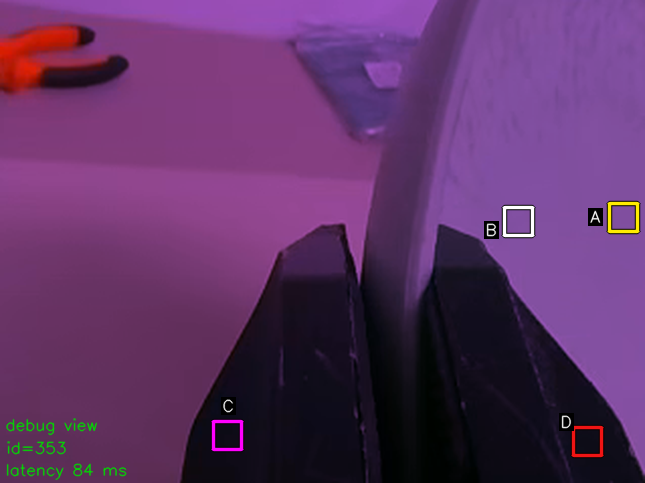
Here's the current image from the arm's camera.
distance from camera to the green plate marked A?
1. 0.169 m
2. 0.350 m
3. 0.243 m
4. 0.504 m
1
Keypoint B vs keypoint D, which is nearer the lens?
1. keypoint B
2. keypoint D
2
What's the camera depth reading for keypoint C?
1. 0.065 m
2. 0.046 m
1
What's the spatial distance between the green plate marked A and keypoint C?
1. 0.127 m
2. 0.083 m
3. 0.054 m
1
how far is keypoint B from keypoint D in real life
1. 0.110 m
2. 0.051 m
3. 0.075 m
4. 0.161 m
3
